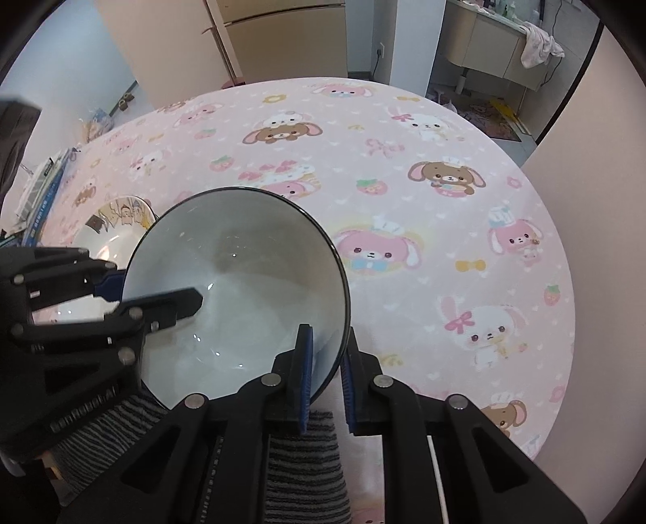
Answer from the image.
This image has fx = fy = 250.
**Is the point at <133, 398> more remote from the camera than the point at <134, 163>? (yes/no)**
no

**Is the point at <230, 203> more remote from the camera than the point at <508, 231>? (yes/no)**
no

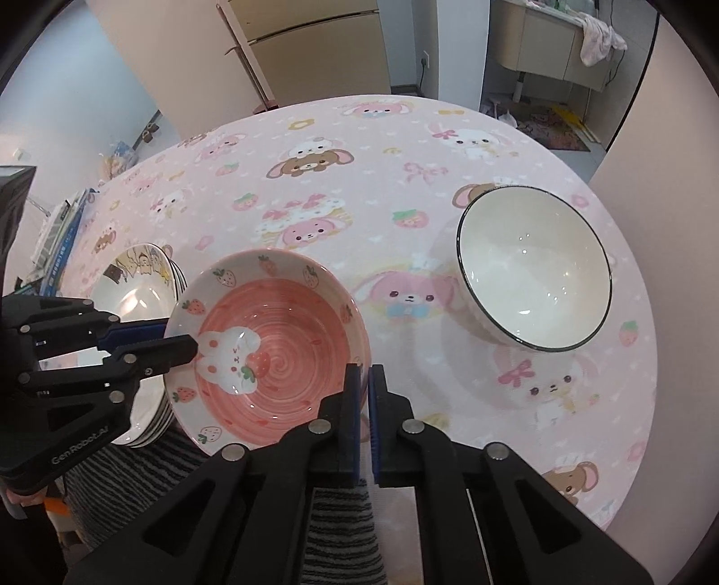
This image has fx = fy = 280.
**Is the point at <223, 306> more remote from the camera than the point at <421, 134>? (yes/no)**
no

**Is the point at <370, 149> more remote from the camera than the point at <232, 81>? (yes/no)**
no

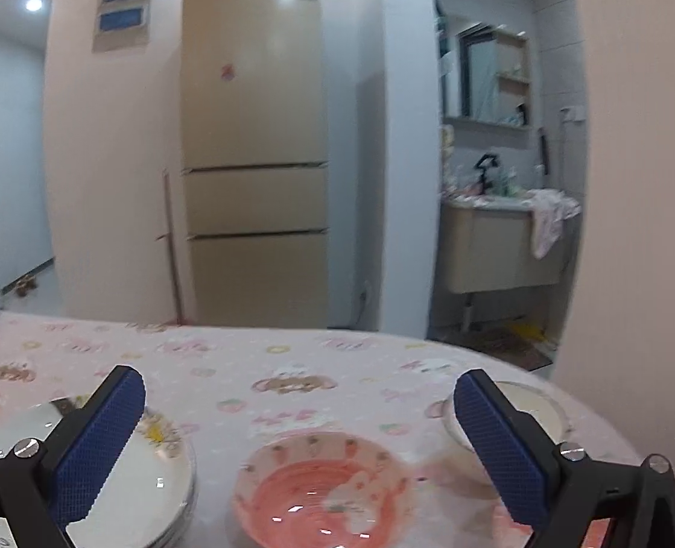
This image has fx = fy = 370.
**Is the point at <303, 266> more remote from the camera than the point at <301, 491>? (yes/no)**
yes

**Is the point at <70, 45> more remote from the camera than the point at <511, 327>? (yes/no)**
no

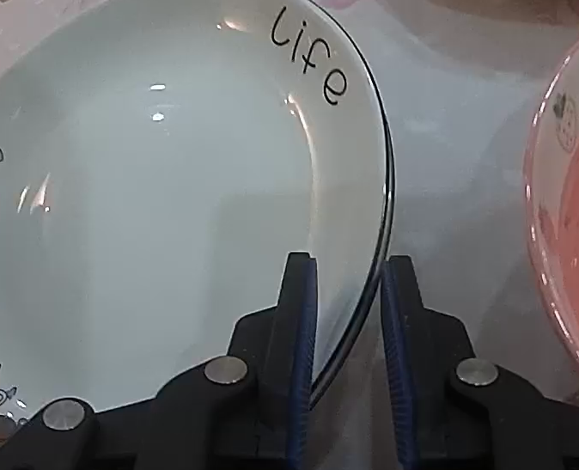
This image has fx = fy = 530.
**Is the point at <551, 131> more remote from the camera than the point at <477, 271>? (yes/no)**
no

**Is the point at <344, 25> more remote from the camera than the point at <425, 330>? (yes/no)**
yes

